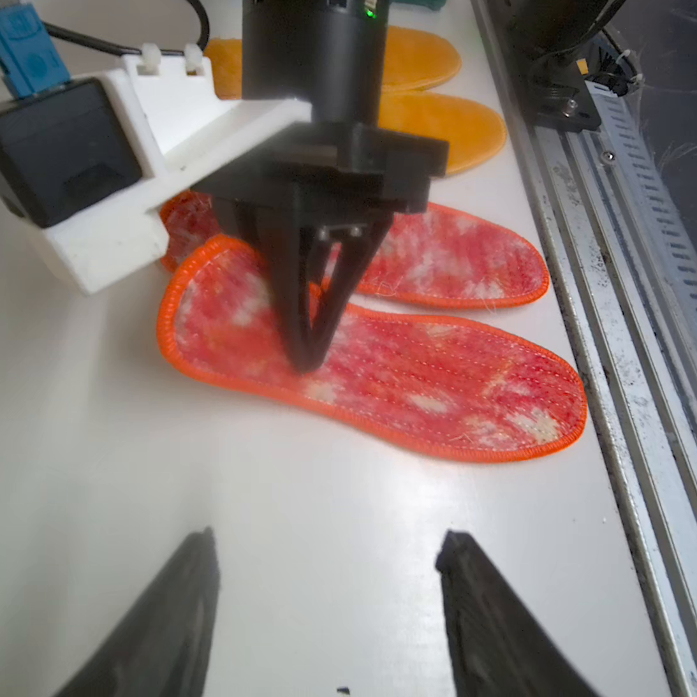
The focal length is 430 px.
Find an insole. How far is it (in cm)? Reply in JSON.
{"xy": [441, 384], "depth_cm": 22.8}
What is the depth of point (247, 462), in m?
0.197
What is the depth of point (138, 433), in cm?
19.2
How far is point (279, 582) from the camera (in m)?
0.179
